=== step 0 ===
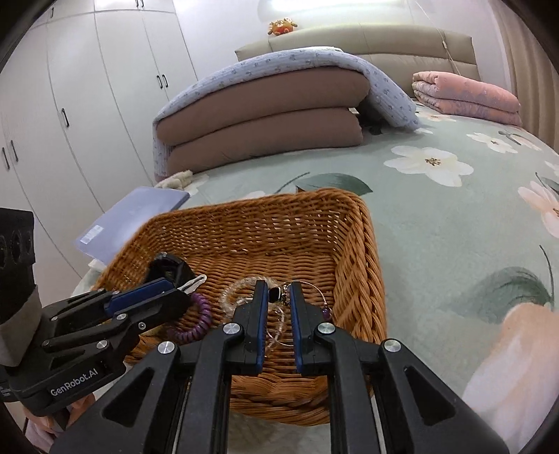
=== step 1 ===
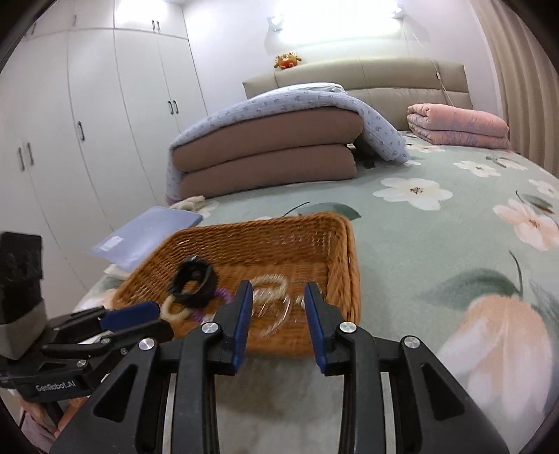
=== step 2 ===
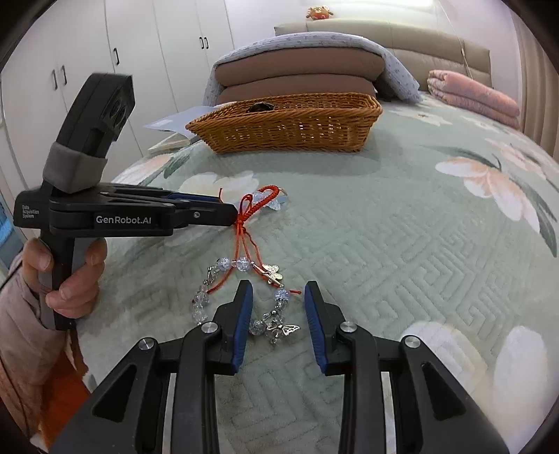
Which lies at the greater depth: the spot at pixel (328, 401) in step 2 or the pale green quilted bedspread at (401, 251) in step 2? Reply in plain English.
The pale green quilted bedspread at (401, 251) in step 2, I'd say.
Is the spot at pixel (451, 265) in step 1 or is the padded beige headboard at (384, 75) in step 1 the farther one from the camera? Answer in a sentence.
I think the padded beige headboard at (384, 75) in step 1.
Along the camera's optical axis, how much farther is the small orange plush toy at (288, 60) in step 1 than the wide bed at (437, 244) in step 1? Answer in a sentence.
The small orange plush toy at (288, 60) in step 1 is 106.4 cm farther back.
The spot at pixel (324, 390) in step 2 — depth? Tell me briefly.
Close to 8.1 cm.
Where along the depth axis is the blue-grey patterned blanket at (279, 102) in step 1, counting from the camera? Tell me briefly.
53.3 cm, roughly.
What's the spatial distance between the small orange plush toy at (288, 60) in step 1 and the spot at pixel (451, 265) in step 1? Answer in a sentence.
That's roughly 181.5 cm.
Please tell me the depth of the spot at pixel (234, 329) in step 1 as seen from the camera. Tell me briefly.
7.8 cm, roughly.
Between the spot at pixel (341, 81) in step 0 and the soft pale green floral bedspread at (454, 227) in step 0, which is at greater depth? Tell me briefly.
Farther: the spot at pixel (341, 81) in step 0
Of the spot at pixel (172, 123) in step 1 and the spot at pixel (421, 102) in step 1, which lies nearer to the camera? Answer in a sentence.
The spot at pixel (421, 102) in step 1 sits closer.
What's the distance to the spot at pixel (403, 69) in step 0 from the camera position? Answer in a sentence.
It's 95.1 cm away.
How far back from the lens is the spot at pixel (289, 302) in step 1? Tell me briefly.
Depth: 21.7 cm.
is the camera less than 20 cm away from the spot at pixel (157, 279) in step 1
No
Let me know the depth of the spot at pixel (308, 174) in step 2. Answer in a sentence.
I'd estimate 22.9 cm.
